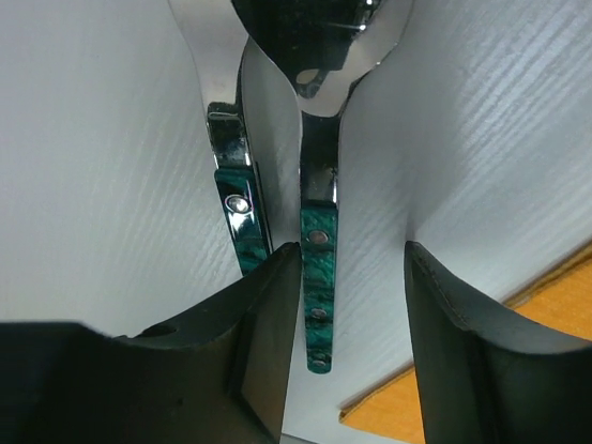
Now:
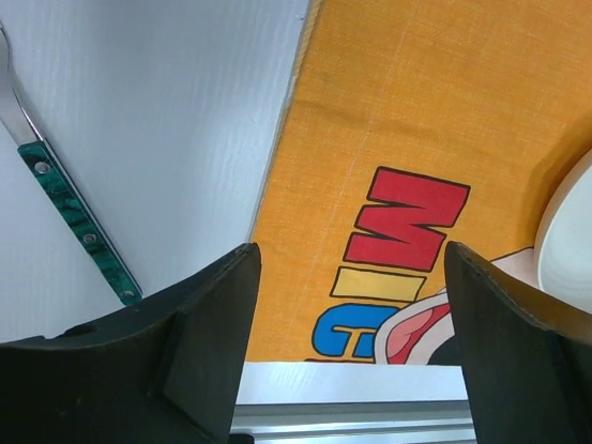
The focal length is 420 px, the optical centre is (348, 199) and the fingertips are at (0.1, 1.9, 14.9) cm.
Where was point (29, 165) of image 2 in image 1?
[221, 196]
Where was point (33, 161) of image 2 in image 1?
[227, 192]
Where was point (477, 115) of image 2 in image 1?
out of view
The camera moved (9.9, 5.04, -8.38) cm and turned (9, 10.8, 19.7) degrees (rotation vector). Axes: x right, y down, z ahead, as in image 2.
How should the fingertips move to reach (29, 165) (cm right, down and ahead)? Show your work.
Match in image 1: (221, 196)
Lens distortion: small
With the camera's turn undone = (221, 196) rotated by (-9, -10.8, -19.7) degrees = (145, 326)
Parallax in y = 326 − 165 = 161 px
Pixels from centre = 326 − 199 = 127 px
Depth = (focal length × move down − pixels from centre × move ahead) / parallax = (420 × 5.04 − 127 × (-8.38)) / 161 = (2116.8 − (-1064.26)) / 161 = 3181.06 / 161 = 19.8 cm
Right of the camera ≈ -15.3 cm
Down from the camera ≈ -1.6 cm
From the fingertips = (right, down, depth) − fingertips = (-15.3, -1.6, 19.8) − (0.1, 1.9, 14.9) = (-15.4, -3.5, 4.9) cm
Between the fingers? no
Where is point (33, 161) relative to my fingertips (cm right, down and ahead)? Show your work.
Match in image 1: (227, 192)
Lens distortion: small
With the camera's turn undone = (227, 192) rotated by (-9, -10.8, -19.7) degrees = (151, 319)
Parallax in y = 319 − 161 = 158 px
Pixels from centre = 319 − 199 = 120 px
Depth = (focal length × move down − pixels from centre × move ahead) / parallax = (420 × 5.04 − 120 × (-8.38)) / 158 = (2116.8 − (-1005.6)) / 158 = 3122.4 / 158 = 19.8 cm
Right of the camera ≈ -15.1 cm
Down from the camera ≈ -1.9 cm
From the fingertips = (right, down, depth) − fingertips = (-15.1, -1.9, 19.8) − (0.1, 1.9, 14.9) = (-15.2, -3.8, 4.9) cm
Between the fingers? no
